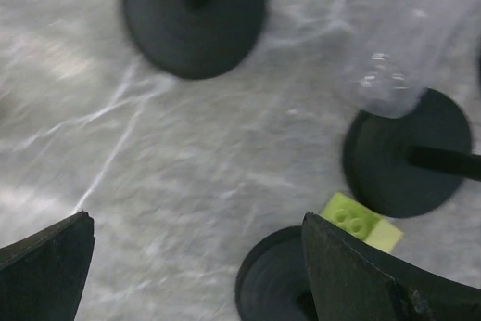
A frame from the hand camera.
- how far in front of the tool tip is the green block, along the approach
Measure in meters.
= 0.070
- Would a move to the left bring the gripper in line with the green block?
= No
